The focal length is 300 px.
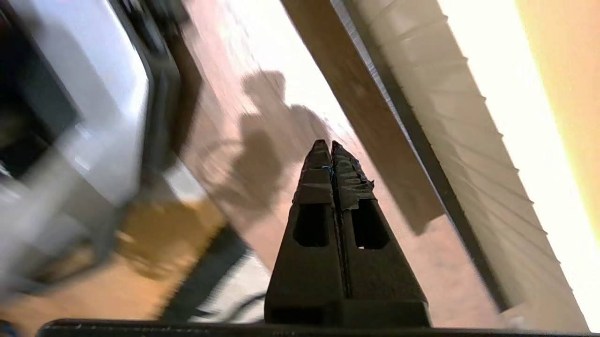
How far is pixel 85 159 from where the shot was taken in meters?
0.377

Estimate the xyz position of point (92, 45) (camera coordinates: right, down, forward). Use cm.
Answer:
(-22.5, -13.4, 32.3)

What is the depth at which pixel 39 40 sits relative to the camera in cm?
33.1

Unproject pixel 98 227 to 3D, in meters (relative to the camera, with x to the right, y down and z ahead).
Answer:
(-0.288, 0.081, 0.426)

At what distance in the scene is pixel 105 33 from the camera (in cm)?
31.6

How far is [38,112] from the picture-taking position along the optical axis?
37.0 cm

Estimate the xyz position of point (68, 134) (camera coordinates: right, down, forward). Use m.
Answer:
(-0.289, -0.044, 0.372)

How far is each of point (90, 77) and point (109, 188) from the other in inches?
5.53

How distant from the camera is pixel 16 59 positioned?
1.133 ft

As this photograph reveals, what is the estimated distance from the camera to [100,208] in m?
0.408

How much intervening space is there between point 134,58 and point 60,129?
14.8 cm

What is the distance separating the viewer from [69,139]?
37.4 cm

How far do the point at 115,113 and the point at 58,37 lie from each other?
0.094 meters

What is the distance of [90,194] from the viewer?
0.394 meters

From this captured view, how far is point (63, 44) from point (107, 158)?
0.436 feet

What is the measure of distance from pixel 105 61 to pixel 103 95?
39 millimetres

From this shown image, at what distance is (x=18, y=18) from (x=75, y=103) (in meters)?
0.097

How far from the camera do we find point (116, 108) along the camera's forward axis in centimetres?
34.7
